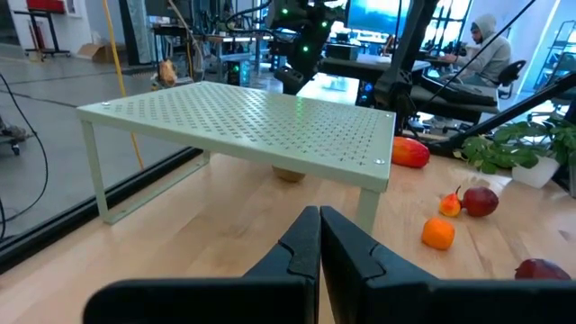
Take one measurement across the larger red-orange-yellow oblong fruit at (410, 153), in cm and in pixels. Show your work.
True size ≈ 5.7 cm
Edges: (408, 166), (413, 140)
Size in pixels = √((413 − 408)² + (166 − 140)²) = 26 px
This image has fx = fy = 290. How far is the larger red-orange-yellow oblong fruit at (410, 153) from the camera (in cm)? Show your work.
Distance = focal length × true size / size in pixels = 290 × 5.7 / 26 = 63.6 cm
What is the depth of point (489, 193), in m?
0.451
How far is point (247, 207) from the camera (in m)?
0.433
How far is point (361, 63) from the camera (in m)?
1.149
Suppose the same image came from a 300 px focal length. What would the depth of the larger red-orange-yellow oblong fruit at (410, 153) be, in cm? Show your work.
Distance = focal length × true size / size in pixels = 300 × 5.7 / 26 = 65.8 cm
